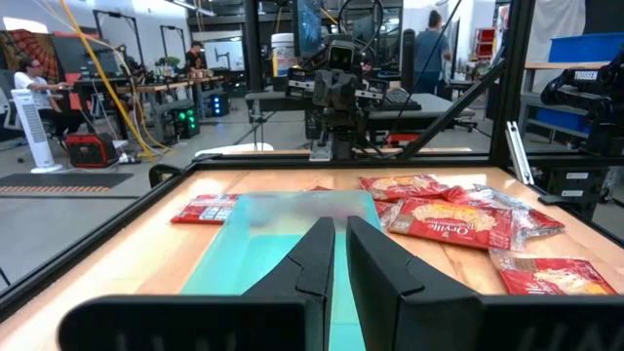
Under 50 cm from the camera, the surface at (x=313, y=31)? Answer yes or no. No
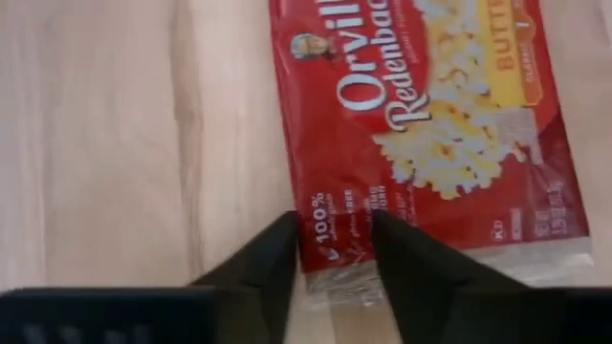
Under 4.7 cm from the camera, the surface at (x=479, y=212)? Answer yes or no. No
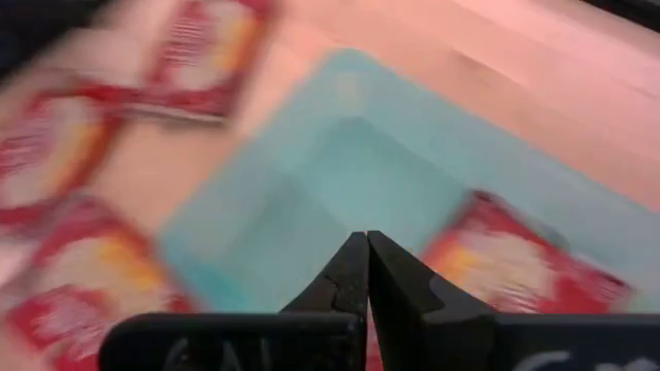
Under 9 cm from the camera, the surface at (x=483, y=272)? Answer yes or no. No
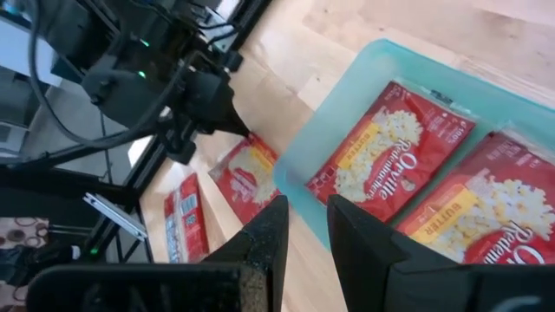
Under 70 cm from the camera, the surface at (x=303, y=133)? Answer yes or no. Yes
